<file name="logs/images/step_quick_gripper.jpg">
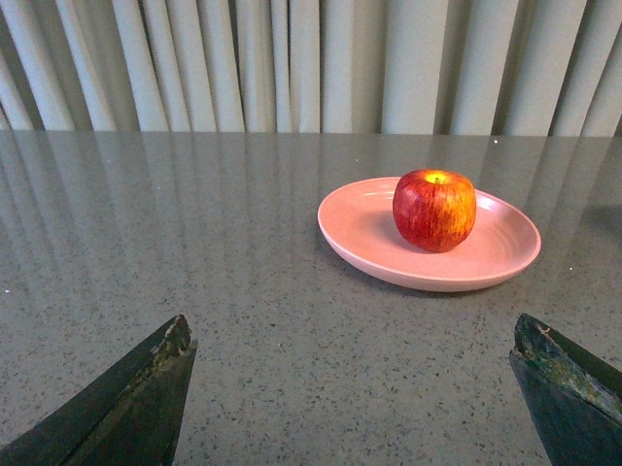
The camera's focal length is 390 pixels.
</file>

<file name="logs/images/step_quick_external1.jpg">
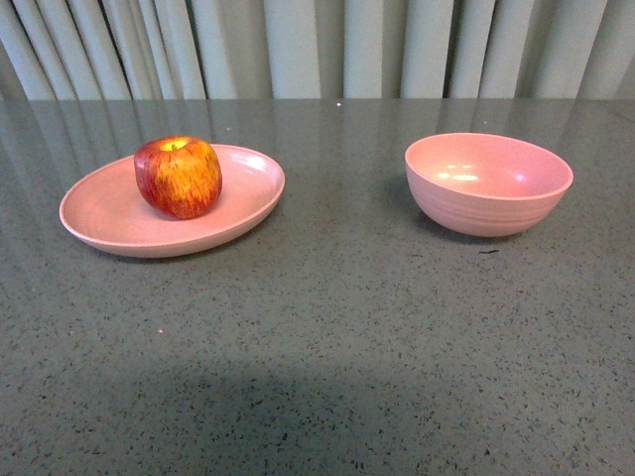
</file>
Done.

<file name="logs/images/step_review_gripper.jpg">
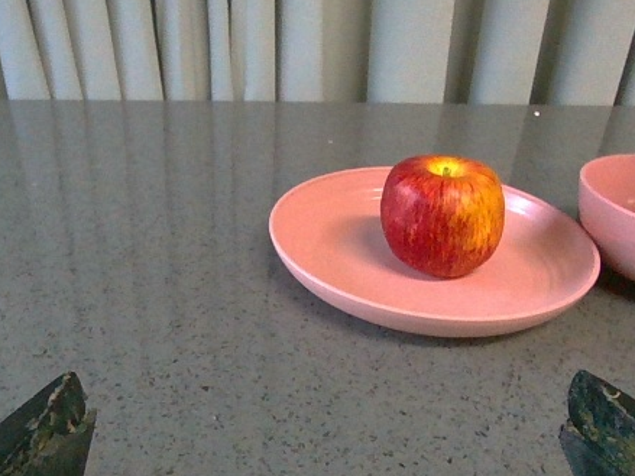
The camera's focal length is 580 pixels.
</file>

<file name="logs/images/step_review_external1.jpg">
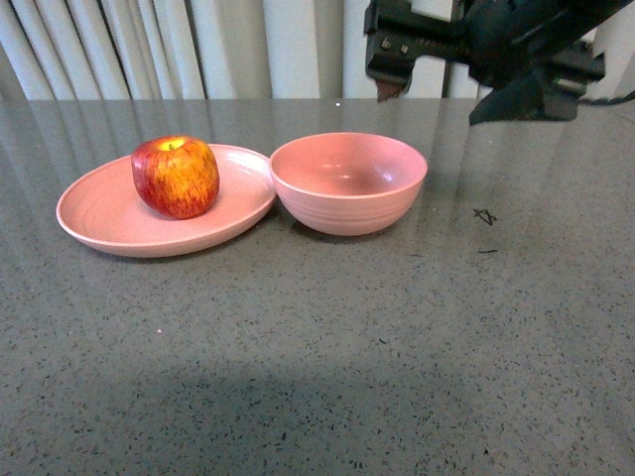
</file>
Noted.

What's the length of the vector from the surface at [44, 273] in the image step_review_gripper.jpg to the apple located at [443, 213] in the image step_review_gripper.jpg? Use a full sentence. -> The distance of the surface at [44, 273] in the image step_review_gripper.jpg from the apple located at [443, 213] in the image step_review_gripper.jpg is about 24.0 centimetres.
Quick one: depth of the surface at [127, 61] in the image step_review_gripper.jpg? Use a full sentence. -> Relative to the camera, the surface at [127, 61] in the image step_review_gripper.jpg sits at a depth of 68.2 centimetres.
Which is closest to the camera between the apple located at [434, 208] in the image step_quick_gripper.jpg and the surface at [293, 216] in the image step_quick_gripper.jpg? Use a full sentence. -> Depth-wise, of the apple located at [434, 208] in the image step_quick_gripper.jpg and the surface at [293, 216] in the image step_quick_gripper.jpg, the nearer is the apple located at [434, 208] in the image step_quick_gripper.jpg.
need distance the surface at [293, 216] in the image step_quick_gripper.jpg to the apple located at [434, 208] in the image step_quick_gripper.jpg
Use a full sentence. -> A straight line from the surface at [293, 216] in the image step_quick_gripper.jpg to the apple located at [434, 208] in the image step_quick_gripper.jpg would be 16.1 centimetres long.
